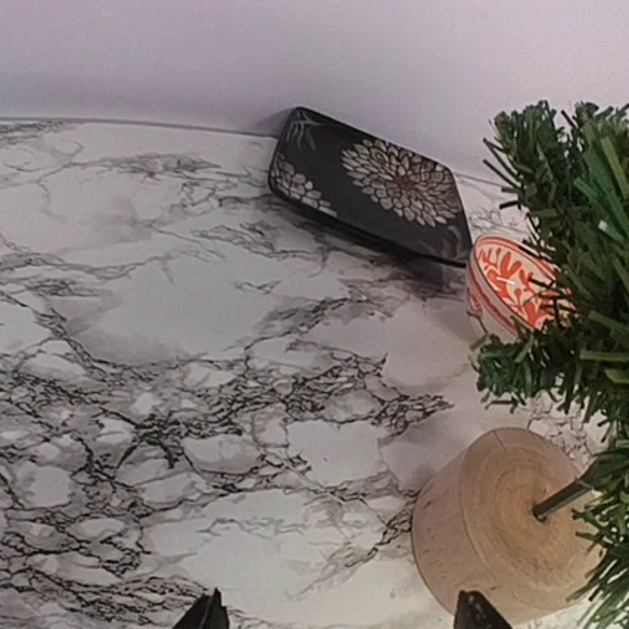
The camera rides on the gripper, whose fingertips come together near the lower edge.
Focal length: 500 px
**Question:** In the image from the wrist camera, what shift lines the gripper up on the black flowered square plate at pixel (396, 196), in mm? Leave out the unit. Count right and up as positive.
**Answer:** [57, 38]

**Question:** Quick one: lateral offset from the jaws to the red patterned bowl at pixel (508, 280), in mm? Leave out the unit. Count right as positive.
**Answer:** 151

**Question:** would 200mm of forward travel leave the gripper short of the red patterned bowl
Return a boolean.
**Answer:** true

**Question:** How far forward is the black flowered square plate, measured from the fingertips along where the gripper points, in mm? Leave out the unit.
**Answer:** 434

